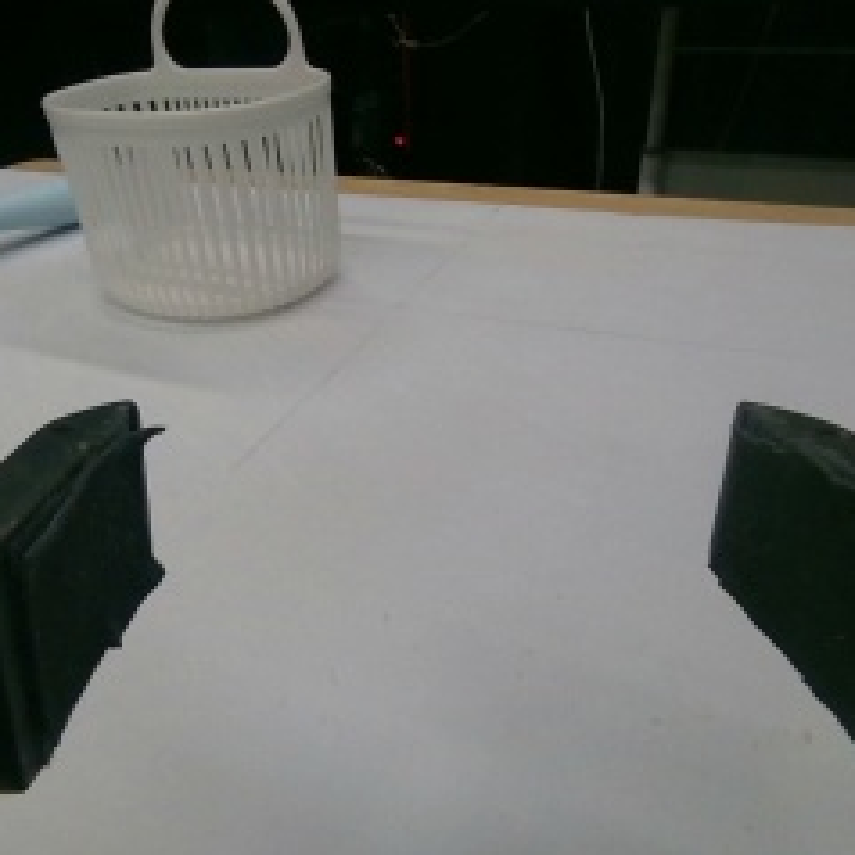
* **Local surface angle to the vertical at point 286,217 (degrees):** 5
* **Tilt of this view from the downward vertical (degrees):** 56
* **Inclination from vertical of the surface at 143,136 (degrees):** 2
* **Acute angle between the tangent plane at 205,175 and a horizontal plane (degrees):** 89
